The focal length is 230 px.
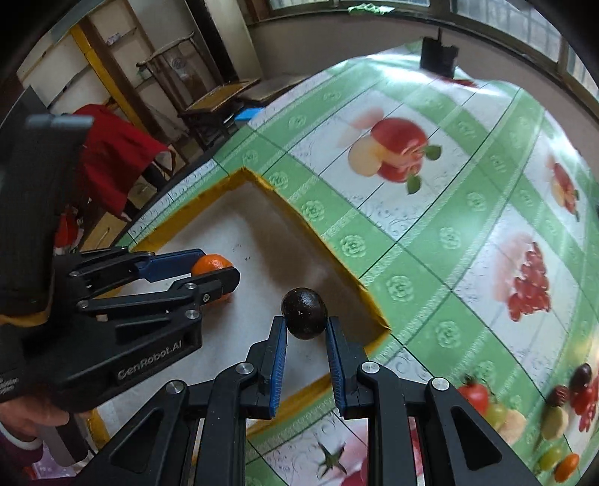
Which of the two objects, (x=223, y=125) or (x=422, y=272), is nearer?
(x=422, y=272)

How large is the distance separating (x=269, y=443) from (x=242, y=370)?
10.9cm

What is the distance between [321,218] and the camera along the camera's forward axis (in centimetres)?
19.9

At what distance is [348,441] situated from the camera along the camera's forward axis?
0.124m

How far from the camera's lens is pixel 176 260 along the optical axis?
153 mm

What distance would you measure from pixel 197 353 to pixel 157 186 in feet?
4.739

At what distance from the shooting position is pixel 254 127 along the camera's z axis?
0.235 metres

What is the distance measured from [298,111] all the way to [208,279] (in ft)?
0.708

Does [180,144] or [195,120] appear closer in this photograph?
[195,120]

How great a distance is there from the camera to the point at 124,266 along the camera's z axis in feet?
0.401

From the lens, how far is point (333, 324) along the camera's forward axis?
0.109m

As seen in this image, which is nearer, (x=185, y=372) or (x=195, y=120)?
(x=185, y=372)

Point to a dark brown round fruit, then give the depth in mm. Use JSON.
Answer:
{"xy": [304, 312], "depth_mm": 116}

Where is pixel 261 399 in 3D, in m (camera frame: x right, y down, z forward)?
(-0.013, 0.045, 0.067)

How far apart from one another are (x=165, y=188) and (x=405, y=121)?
31.8 centimetres

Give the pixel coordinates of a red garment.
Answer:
(112, 157)

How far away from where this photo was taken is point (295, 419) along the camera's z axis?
13.8 centimetres

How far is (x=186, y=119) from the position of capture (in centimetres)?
113.2

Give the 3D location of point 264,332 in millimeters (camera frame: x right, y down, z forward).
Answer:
(-28, 50, 167)
